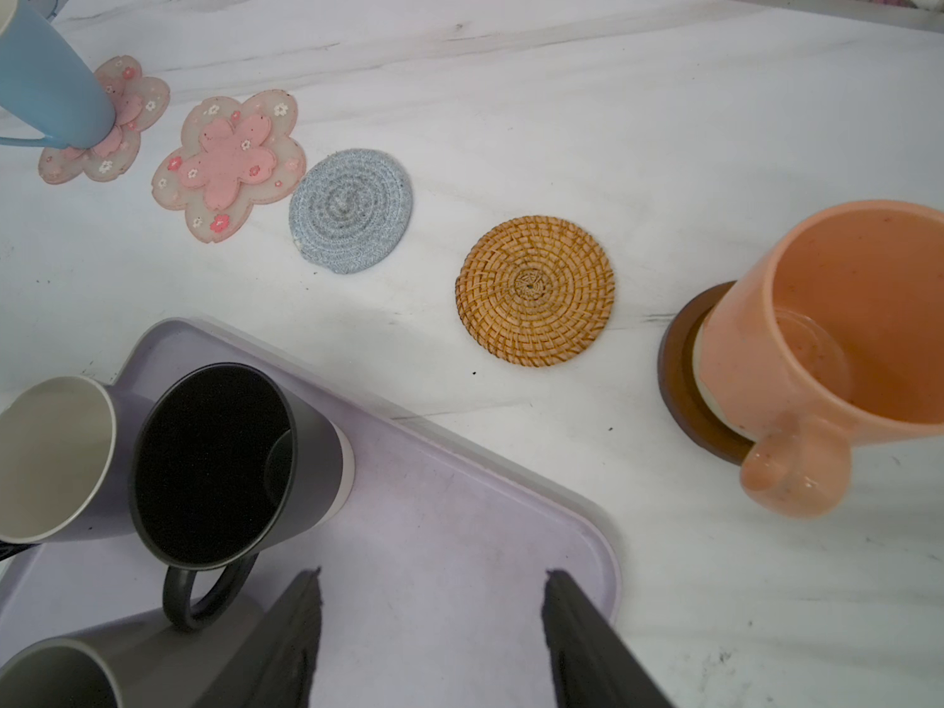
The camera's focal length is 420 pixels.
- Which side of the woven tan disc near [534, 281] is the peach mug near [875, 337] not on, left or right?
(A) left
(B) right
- (A)
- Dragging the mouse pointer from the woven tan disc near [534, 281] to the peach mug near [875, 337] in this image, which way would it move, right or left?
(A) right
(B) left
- (A)
